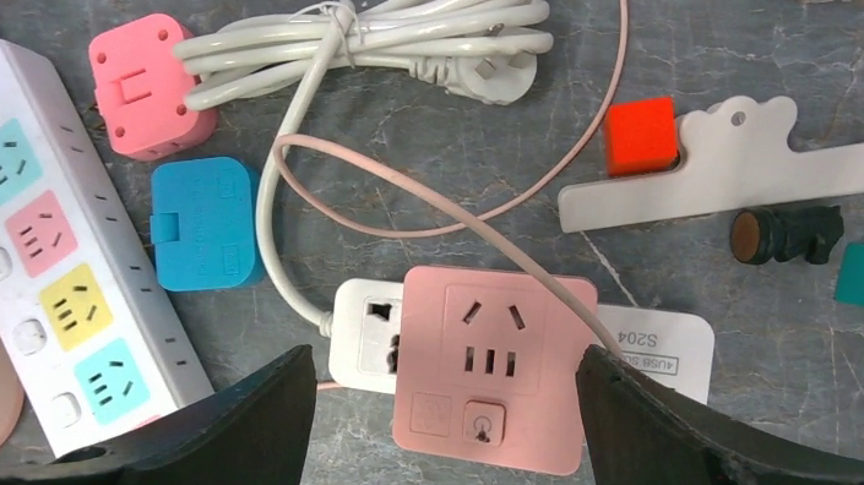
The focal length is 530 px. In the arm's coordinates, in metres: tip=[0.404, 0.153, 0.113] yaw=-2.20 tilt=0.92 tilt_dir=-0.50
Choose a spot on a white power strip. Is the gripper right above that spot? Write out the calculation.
White power strip: at (85, 315)
Going straight down, the gripper lands at: (454, 351)
Offset right in the picture ~ -0.196 m
Offset up in the picture ~ 0.009 m
Picture right, in the arm's axes = (cos(yaw), sin(yaw)) = (cos(-2.20), sin(-2.20)) = (-0.589, -0.808)
Picture up, in the arm's axes = (-sin(yaw), cos(yaw)) = (0.808, -0.589)
Move = offset right * picture right + offset up * picture up = -0.196 * (-0.589, -0.808) + 0.009 * (0.808, -0.589) = (0.123, 0.153) m
Target = tip + move = (0.404, 0.153) + (0.123, 0.153) = (0.527, 0.306) m
Length of the move = sqrt(0.123**2 + 0.153**2) = 0.196 m
Lined up (within 0.02 m)? 0.196 >= 0.02, so no
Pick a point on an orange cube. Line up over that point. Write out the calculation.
Orange cube: at (640, 134)
Going straight down, the gripper lands at: (454, 351)
Offset right in the picture ~ 0.067 m
Offset up in the picture ~ 0.083 m
Picture right, in the arm's axes = (cos(yaw), sin(yaw)) = (cos(-2.20), sin(-2.20)) = (-0.589, -0.808)
Picture up, in the arm's axes = (-sin(yaw), cos(yaw)) = (0.808, -0.589)
Move = offset right * picture right + offset up * picture up = 0.067 * (-0.589, -0.808) + 0.083 * (0.808, -0.589) = (0.028, -0.103) m
Target = tip + move = (0.404, 0.153) + (0.028, -0.103) = (0.432, 0.050) m
Length of the move = sqrt(0.028**2 + (-0.103)**2) = 0.107 m
Lined up before the move (within 0.02 m)? 0.107 >= 0.02, so no
